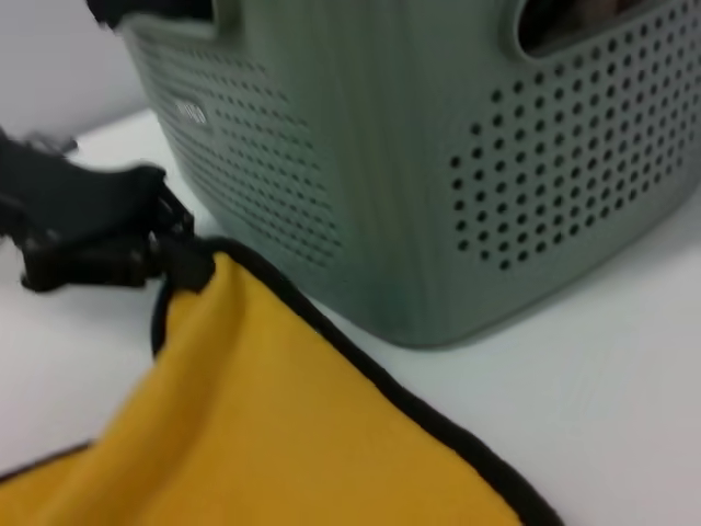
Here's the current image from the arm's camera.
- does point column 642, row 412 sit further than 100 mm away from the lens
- yes
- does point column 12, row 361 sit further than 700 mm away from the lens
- no
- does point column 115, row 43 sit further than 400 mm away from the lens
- yes
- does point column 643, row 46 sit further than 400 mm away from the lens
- no
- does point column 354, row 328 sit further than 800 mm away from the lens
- no
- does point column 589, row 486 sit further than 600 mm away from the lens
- no
